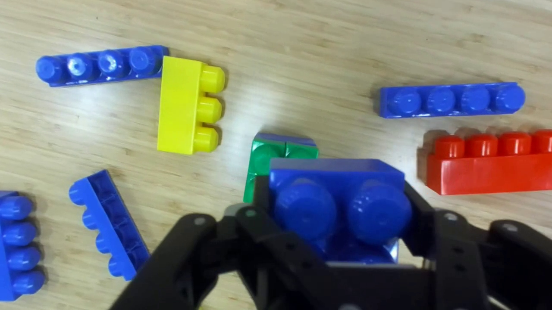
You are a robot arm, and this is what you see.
- object width the yellow brick at (x=192, y=79): 62 mm
- the yellow brick at (x=192, y=79) len: 96 mm
- real length of the blue block at (x=119, y=65): 126 mm
